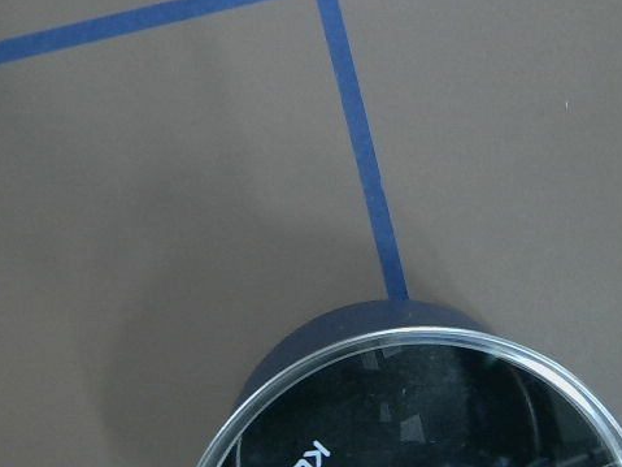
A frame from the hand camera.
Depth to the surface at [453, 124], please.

28.9 cm

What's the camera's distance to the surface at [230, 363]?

29.9 cm

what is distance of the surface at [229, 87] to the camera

28.7 cm

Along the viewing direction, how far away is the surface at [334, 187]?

29.1 cm

